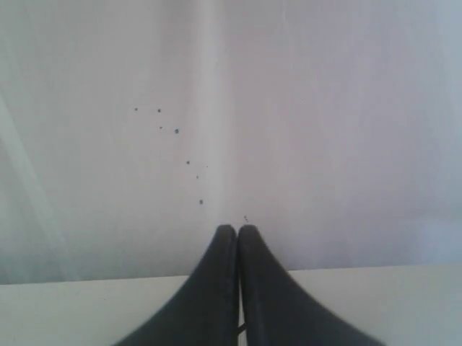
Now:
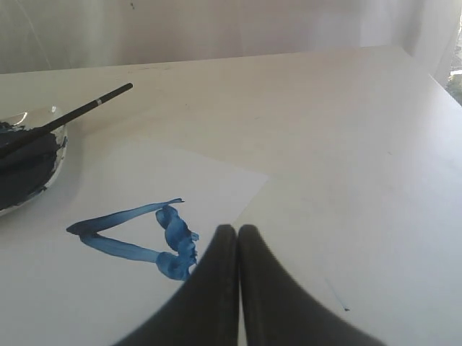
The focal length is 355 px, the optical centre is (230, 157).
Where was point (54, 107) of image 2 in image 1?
out of view
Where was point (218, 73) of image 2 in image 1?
[331, 294]
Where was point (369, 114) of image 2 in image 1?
out of view
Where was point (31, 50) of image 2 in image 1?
[159, 253]
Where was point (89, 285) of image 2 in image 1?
out of view
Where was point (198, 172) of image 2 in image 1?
out of view
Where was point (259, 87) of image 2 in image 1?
[379, 323]
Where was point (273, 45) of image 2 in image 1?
[382, 252]
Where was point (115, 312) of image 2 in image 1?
out of view
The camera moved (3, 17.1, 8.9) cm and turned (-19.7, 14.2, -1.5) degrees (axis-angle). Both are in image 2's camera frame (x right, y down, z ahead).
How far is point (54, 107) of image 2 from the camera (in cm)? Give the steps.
Same point in image 1: out of view, so can't triangulate
Depth by eye ≈ 53.1 cm
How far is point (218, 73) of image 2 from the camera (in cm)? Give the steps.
Same point in image 1: (331, 294)
Lens distortion: small
Without the rotation = (331, 294) rotated by (19.7, -14.2, 1.5) degrees = (234, 164)
Disparity in y = 164 - 73 = 91 px
Pixels from centre = 164 - 157 = 7 px
Depth = (focal length * move down - pixels from centre * move ahead) / disparity = (355 * 17.1 - 7 * 8.9) / 91 = (6070.5 - 62.3) / 91 = 6008.2 / 91 = 66.0 cm
